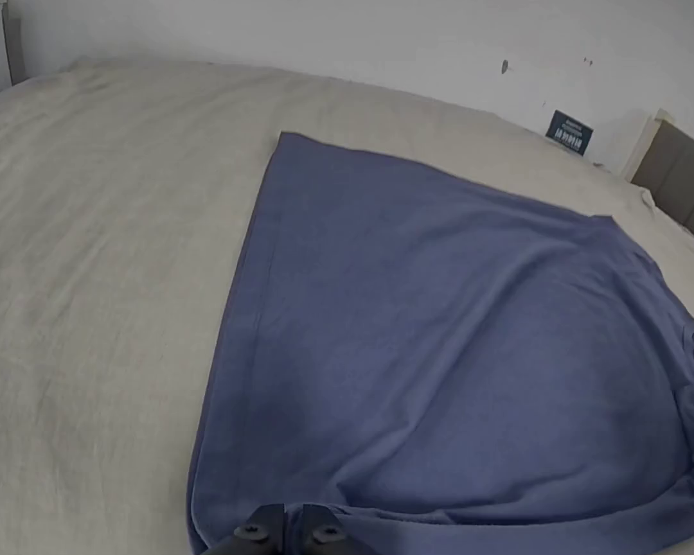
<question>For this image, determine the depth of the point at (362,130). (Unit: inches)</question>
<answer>21.5 in</answer>
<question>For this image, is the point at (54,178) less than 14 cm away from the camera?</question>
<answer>no</answer>
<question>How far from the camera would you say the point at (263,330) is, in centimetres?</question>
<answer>22.2 cm</answer>
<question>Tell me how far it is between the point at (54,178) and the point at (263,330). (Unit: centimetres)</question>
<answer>31.8 cm</answer>
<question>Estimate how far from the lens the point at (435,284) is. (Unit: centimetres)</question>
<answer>29.7 cm</answer>
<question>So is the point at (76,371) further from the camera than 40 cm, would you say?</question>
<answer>no</answer>
